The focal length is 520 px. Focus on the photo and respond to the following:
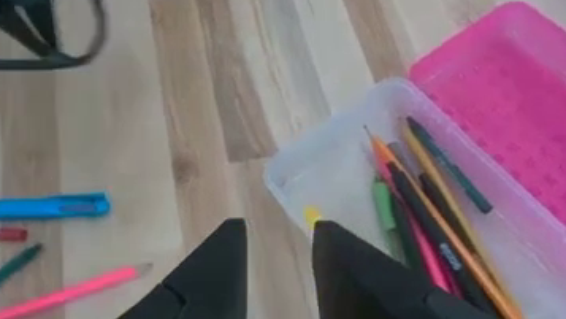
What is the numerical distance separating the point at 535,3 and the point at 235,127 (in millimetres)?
293

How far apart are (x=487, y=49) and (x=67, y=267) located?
1.228 feet

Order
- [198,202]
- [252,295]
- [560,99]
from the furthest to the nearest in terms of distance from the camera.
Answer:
[560,99]
[198,202]
[252,295]

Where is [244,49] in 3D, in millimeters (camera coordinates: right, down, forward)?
(-34, -95, 445)

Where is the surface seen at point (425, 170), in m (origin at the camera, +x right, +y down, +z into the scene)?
(0.103, 0.008, 0.389)

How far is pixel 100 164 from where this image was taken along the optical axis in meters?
0.391

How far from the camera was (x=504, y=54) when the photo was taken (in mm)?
445

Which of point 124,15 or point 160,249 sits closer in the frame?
point 160,249

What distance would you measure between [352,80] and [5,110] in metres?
0.291

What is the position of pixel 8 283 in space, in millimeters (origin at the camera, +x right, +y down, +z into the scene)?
(-193, 87, 346)

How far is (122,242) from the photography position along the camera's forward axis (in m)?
0.364

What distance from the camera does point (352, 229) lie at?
14.76 inches

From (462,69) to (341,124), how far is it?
0.415 ft

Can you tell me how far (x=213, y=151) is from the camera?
400mm

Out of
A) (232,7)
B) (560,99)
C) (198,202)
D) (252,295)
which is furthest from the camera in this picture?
(232,7)

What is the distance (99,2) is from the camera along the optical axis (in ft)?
1.522

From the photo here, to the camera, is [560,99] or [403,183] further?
[560,99]

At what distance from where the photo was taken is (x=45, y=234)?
0.363m

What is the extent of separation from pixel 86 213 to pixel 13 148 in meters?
0.091

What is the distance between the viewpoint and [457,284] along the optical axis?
345 millimetres

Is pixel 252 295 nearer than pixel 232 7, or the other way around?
pixel 252 295

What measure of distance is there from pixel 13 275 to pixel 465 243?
313mm

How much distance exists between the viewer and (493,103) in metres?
0.424
